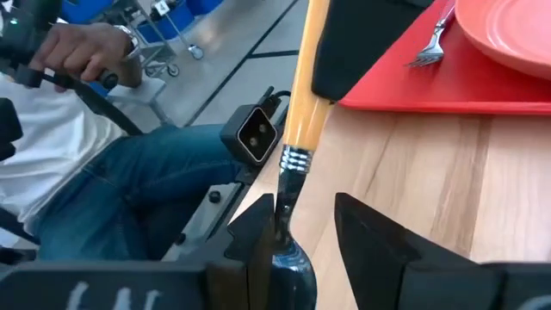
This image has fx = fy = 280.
### For alignment with the plate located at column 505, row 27, would you move the gripper left or right?
To grasp the plate, the jaws have to slide right.

### From fingertips to the orange handle located at column 308, row 106, what's the distance? I need it in m.
Measured at the fingertips, my distance to the orange handle located at column 308, row 106 is 0.038 m.

### Is the tray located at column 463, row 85 left or right of the gripper, and by how much? I need it in m.
The left/right displacement of the tray relative to the tool tip is 0.152 m right.

### Work out how the tool tip must move in its own frame to touch the fork. I need it in m.
Getting the fingertips onto the fork requires moving 0.144 m right, 0.053 m up and 0.199 m forward.

### In the wrist-mounted camera's frame, is an up or a down shift needed to point at the plate?
To aim directly at the plate, the end effector must shift, in its own camera frame, up.

### Seen from my wrist camera, is the tray above or below my line, and how far? I need it in m.
The up/down offset of the tray from the tool axis, in the gripper's frame, is 0.029 m up.

